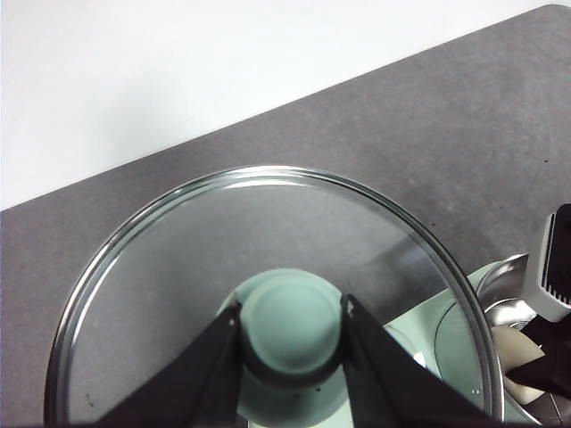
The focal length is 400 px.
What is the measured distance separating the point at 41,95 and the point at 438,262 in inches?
17.69

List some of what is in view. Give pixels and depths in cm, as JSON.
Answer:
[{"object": "lid", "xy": [161, 295], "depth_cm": 44.2}]

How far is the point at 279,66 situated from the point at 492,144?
34.2 cm

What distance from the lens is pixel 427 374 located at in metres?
0.079

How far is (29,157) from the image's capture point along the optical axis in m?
0.487

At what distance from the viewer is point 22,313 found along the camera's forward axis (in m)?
0.463

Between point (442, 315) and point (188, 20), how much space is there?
42.3 cm

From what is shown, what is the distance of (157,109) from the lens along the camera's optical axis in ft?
1.735

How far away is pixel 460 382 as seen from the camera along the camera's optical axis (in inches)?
13.00

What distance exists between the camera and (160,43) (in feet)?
1.510

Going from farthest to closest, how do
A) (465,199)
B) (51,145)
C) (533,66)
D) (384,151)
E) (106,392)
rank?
1. (533,66)
2. (384,151)
3. (465,199)
4. (51,145)
5. (106,392)

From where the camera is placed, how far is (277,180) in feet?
0.577

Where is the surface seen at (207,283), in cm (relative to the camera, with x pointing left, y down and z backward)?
(9.7, 8.0, -46.4)

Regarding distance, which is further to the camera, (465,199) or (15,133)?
(465,199)

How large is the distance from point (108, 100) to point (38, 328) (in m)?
0.273

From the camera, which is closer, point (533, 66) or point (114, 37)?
point (114, 37)

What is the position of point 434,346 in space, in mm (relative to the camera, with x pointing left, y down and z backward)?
(-142, 132, -406)

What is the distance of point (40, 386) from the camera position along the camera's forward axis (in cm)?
42.5
